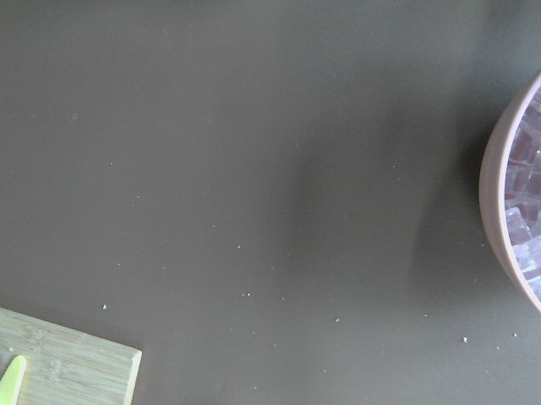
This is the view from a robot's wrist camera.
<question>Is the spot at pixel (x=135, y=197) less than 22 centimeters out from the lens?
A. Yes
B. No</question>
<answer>B</answer>
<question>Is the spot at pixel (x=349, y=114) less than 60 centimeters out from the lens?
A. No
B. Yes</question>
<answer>B</answer>
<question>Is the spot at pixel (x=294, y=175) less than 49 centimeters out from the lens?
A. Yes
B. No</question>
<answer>A</answer>
